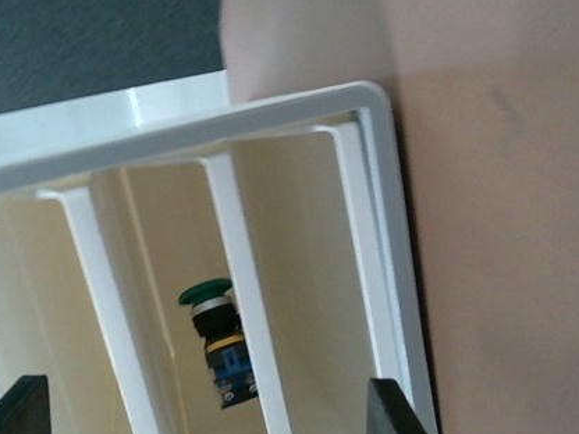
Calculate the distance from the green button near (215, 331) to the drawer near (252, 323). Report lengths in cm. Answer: 7.8
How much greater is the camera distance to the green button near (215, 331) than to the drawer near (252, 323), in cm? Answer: 7.0
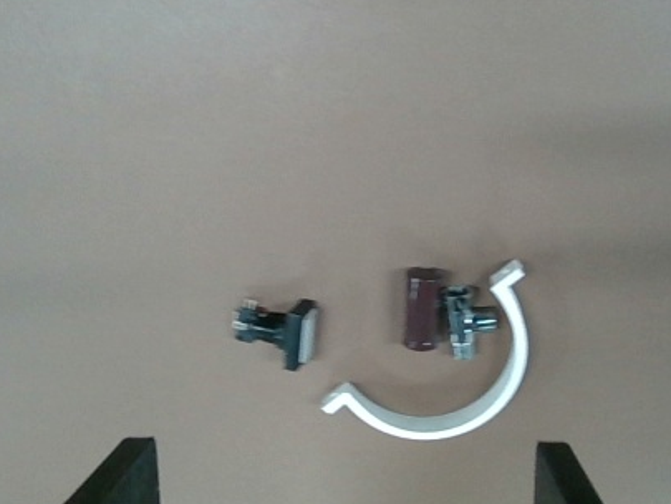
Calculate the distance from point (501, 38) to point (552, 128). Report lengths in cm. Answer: 7.6
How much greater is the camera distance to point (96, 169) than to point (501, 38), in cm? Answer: 7.0
